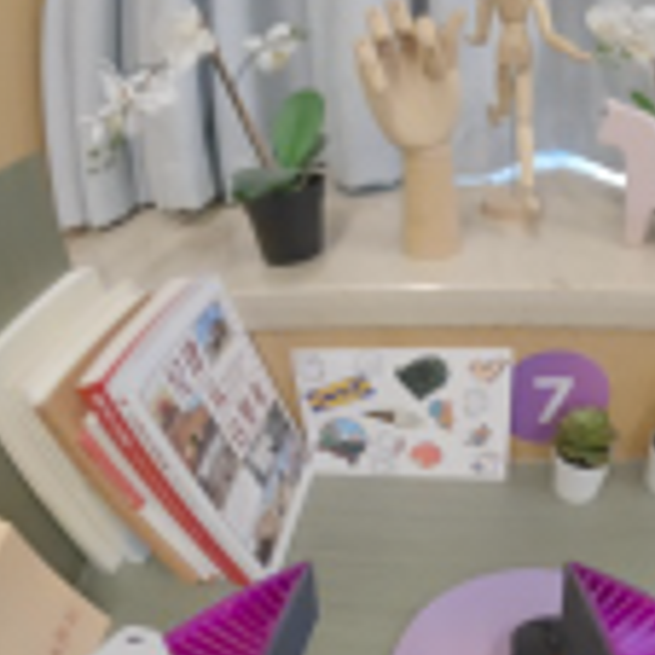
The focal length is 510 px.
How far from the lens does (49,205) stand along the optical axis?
47.2 cm

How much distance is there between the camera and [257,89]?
0.70 m

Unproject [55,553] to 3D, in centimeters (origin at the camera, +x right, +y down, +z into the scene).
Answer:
(-30.4, 22.3, 44.0)

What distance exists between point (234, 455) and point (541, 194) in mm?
514

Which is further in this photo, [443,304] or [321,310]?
[321,310]

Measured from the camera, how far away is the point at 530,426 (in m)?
0.48

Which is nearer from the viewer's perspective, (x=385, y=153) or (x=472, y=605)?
(x=472, y=605)

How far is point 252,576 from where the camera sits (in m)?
0.42

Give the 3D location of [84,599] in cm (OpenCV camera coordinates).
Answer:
(-25.8, 25.4, 40.5)

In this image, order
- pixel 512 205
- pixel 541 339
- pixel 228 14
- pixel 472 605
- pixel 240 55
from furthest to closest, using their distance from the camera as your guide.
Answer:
pixel 240 55 → pixel 228 14 → pixel 512 205 → pixel 541 339 → pixel 472 605

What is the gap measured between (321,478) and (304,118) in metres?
0.38

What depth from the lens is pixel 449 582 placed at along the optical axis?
40.5 centimetres

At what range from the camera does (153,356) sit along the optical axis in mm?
372

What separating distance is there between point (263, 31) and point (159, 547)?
0.73 m

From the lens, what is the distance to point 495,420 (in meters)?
0.47

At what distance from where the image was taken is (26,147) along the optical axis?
75.9 cm

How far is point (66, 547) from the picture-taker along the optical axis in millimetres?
461

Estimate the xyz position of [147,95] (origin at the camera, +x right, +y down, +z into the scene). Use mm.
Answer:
(-184, -224, 433)

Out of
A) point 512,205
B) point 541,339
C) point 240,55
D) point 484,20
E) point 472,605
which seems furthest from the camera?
point 240,55

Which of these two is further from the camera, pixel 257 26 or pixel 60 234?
pixel 257 26

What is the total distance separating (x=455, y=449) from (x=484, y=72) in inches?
19.84

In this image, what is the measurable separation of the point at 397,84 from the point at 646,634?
17.22 inches

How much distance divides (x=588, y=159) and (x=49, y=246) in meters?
0.80
